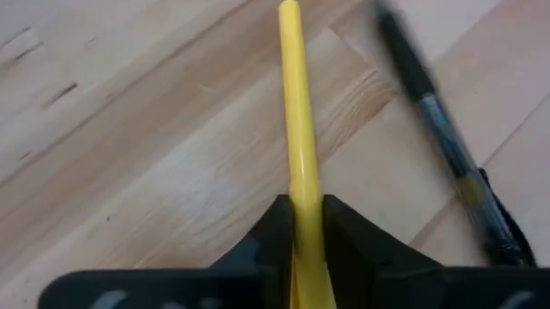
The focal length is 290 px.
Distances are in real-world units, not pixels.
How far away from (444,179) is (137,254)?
0.100 m

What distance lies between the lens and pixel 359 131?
0.322 feet

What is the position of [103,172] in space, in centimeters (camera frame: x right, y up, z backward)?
(-5.6, -0.6, -9.6)

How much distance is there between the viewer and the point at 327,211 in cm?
9.0

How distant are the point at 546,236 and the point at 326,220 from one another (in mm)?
69

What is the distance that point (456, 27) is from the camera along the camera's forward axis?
10.4 cm

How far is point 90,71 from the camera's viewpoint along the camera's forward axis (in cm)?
10.4

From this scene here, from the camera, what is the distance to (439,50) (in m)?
0.103

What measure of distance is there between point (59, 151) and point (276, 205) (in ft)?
0.244

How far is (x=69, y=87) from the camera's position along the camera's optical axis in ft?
0.336

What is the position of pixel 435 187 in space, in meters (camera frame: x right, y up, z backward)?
(0.052, -0.011, -0.094)

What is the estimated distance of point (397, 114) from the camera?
9.9cm

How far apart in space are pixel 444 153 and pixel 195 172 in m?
0.082

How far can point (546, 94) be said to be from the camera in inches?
3.88
